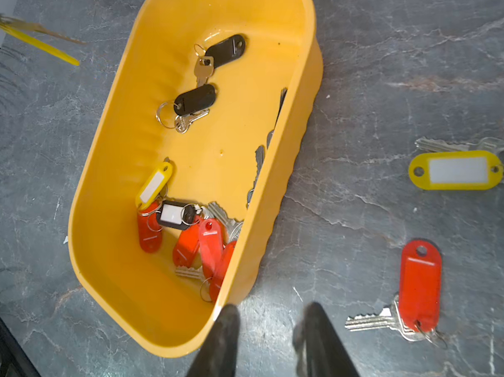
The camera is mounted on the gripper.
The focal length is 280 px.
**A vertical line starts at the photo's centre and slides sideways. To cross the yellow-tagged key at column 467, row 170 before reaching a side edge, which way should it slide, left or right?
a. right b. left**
a

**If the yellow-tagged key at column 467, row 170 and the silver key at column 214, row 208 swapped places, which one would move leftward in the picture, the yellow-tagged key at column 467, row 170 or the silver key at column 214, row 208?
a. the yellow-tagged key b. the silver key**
a

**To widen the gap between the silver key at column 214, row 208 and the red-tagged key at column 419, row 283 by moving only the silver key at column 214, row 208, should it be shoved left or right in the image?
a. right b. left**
b

